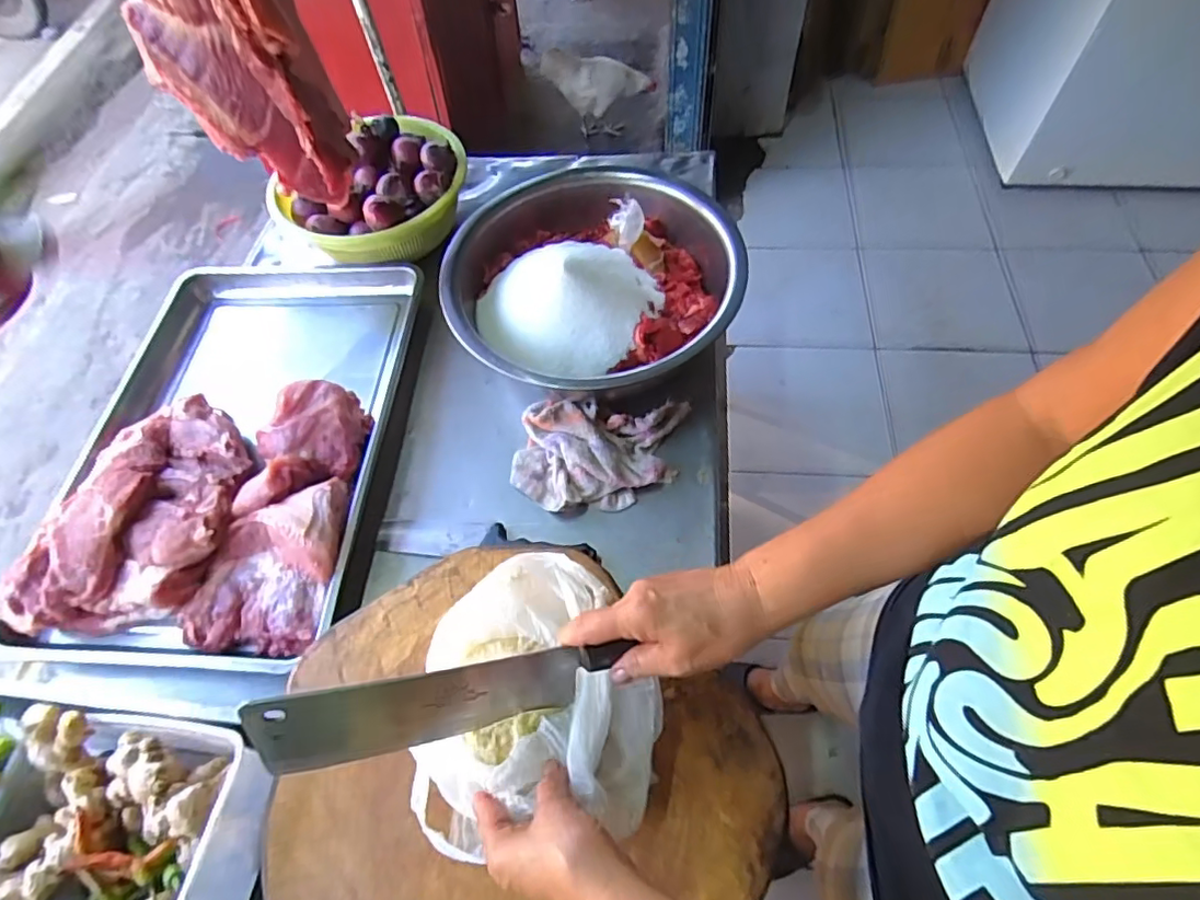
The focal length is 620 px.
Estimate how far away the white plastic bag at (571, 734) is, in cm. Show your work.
Edge pixels: (483, 577), (481, 864)
True span ≈ 22.8 cm
Apparent span = √((483 - 481)² + (864 - 577)²) = 287 px
Depth = focal length × true span / apparent span = 620 × 22.8 / 287 = 49.3 cm
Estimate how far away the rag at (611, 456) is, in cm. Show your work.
Edge pixels: (510, 472), (675, 472)
True span ≈ 20.5 cm
Apparent span = 675 - 510 = 165 px
Depth = focal length × true span / apparent span = 620 × 20.5 / 165 = 77.0 cm
